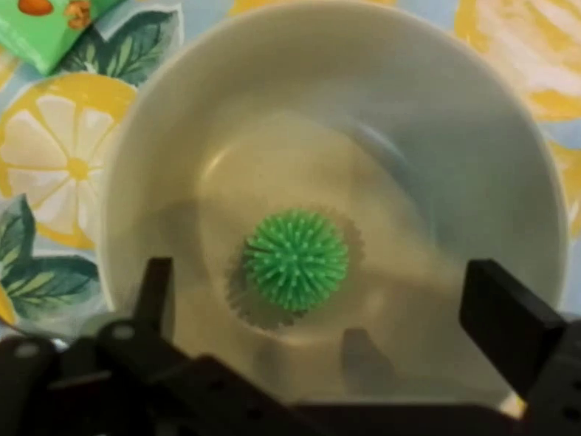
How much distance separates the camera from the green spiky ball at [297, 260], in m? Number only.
0.20
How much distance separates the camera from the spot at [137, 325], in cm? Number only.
12
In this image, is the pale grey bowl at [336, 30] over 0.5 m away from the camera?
No.
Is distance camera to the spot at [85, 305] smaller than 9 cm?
No.
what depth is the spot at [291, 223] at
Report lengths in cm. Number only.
21
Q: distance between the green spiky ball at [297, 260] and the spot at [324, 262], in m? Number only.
0.01
